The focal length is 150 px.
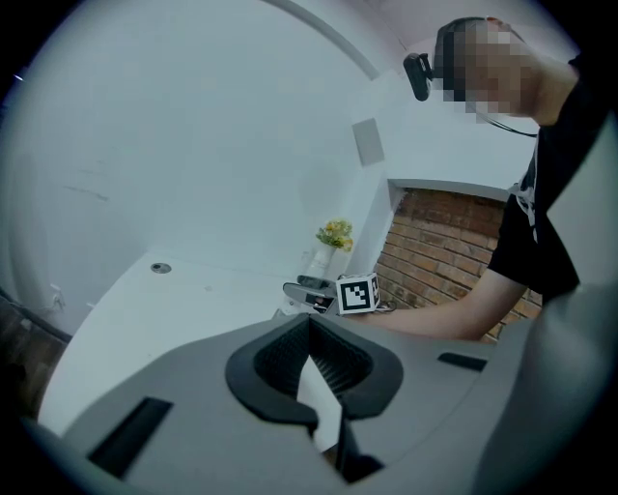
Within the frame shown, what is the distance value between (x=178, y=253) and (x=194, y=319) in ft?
1.05

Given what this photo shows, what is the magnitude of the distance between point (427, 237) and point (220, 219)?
89.0 cm

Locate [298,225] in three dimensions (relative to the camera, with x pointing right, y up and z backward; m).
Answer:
(-0.045, 0.096, -0.653)

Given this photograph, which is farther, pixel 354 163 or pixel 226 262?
pixel 354 163

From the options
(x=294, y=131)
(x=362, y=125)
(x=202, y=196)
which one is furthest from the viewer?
(x=362, y=125)

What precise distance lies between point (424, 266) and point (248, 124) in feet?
3.07

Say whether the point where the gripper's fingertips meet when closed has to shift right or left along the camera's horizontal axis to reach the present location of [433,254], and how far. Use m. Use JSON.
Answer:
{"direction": "right", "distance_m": 0.550}

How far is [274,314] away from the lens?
0.39 metres

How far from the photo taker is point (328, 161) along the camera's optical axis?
629 millimetres

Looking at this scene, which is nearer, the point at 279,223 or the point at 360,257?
the point at 279,223

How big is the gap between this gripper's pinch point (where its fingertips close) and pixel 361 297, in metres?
0.17

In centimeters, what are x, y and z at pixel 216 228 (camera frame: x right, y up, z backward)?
(-34.6, 6.8, -49.3)

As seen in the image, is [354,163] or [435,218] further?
[354,163]

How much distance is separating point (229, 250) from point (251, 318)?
0.995 feet

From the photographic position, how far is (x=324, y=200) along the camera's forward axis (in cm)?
68.1

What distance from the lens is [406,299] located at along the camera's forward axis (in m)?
0.59

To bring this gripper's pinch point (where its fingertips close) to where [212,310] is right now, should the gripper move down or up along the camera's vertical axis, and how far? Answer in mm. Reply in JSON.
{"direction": "down", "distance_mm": 112}

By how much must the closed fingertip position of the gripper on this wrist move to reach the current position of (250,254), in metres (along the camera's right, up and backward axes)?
(-0.252, 0.020, -0.475)

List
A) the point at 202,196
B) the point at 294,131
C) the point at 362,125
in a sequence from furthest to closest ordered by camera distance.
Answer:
the point at 362,125
the point at 294,131
the point at 202,196

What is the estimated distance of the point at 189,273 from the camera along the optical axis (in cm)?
41.3

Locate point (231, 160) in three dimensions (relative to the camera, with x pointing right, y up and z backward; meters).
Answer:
(-0.279, 0.313, -0.443)

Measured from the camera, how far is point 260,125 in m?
0.44

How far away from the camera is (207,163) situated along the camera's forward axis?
0.40 meters

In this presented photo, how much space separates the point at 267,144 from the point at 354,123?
0.48 meters

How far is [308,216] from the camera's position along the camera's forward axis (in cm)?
66.3

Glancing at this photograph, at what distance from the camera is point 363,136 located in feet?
2.01

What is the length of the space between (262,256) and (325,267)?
0.910 ft
